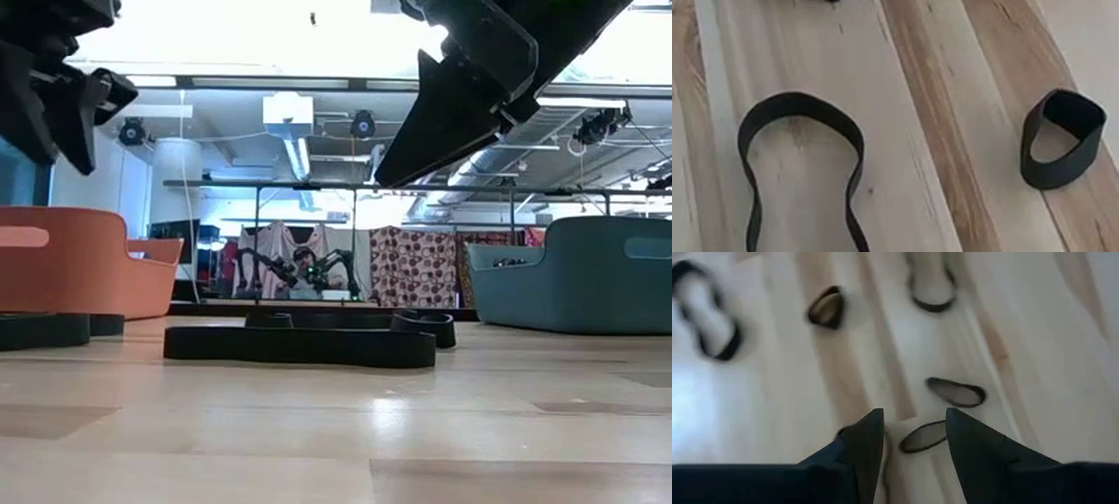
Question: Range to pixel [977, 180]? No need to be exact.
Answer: About 24 centimeters.

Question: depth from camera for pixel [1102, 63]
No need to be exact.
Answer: About 29 centimeters.

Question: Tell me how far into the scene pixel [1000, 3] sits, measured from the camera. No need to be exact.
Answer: About 31 centimeters.

